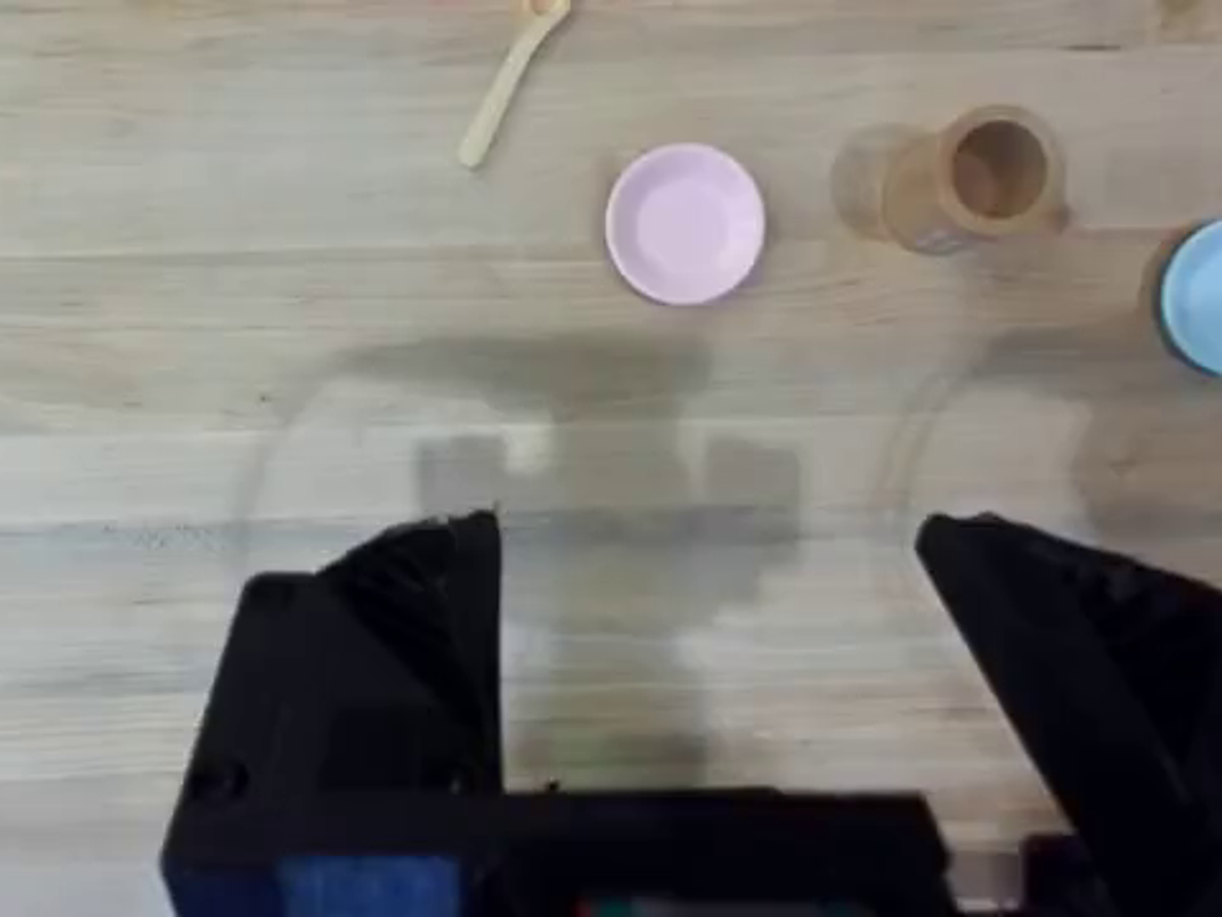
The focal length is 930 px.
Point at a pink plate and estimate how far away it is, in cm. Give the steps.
Position in the image: (686, 222)
Endpoints: (604, 224), (765, 224)
Size in the image = 765 - 604 = 161 px
True size ≈ 8.0 cm
Depth = focal length · true size / size in the image = 930 · 8.0 / 161 = 46.2 cm
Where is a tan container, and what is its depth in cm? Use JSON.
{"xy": [981, 174], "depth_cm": 45.1}
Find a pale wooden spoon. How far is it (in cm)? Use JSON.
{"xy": [515, 75], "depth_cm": 46.7}
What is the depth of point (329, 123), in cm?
47.0
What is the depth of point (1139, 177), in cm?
46.9
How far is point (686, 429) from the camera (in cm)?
48.0
